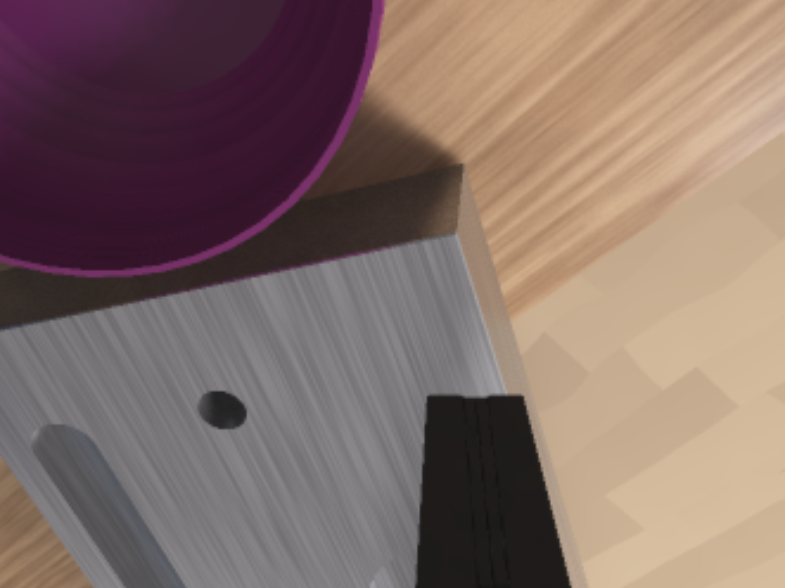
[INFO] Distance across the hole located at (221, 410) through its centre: 1.4cm
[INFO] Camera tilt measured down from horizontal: 56°
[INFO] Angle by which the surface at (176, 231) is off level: 79°
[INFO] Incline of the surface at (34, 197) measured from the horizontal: 69°
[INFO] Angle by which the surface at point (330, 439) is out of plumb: 90°
